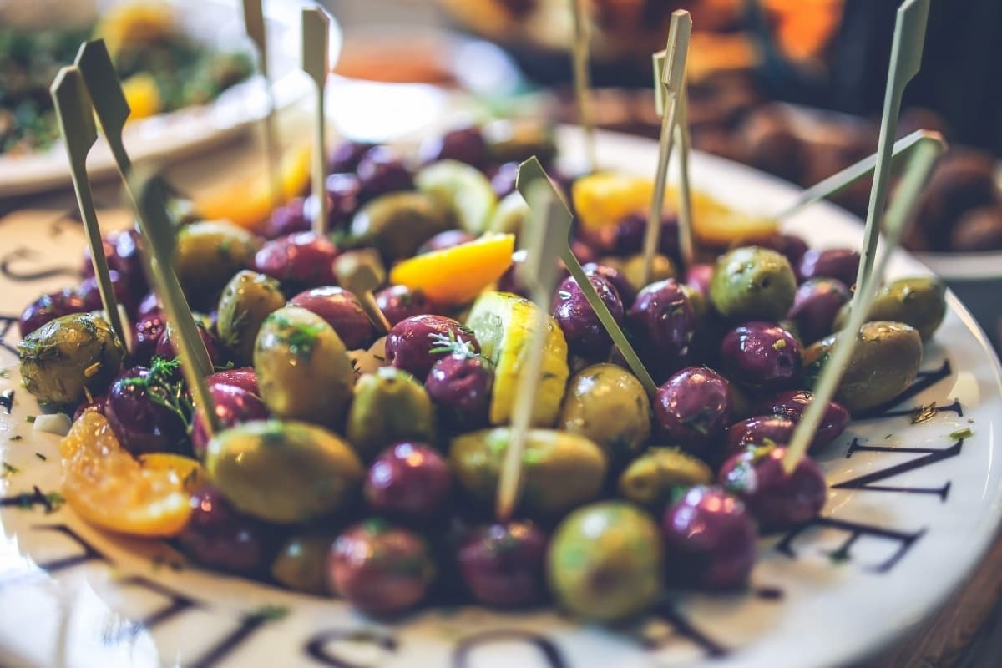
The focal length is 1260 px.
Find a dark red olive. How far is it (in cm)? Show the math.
Position in the image: (710, 540)
Edge pixels: (693, 488), (725, 589)
Size in the image = √((725 - 693)² + (589 - 488)²) = 106 px
Actual size ≈ 1.8 cm
Depth = focal length · actual size / size in the image = 1260 · 1.8 / 106 = 21.4 cm
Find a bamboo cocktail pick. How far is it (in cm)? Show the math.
Position in the image: (863, 296)
Edge pixels: (788, 473), (933, 136)
Size in the image = √((933 - 788)² + (473 - 136)²) = 367 px
Actual size ≈ 6.2 cm
Depth = focal length · actual size / size in the image = 1260 · 6.2 / 367 = 21.3 cm
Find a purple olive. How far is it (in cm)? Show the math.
Position in the image: (380, 567)
Edge pixels: (327, 558), (432, 577)
Size in the image = √((432 - 327)² + (577 - 558)²) = 107 px
Actual size ≈ 1.8 cm
Depth = focal length · actual size / size in the image = 1260 · 1.8 / 107 = 21.2 cm
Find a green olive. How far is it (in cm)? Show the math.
Position in the image: (284, 470)
Edge pixels: (205, 460), (360, 480)
Size in the image = √((360 - 205)² + (480 - 460)²) = 156 px
Actual size ≈ 2.7 cm
Depth = focal length · actual size / size in the image = 1260 · 2.7 / 156 = 21.8 cm
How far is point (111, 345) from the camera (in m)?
0.262
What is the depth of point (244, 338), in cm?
26.2
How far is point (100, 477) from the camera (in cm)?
23.5
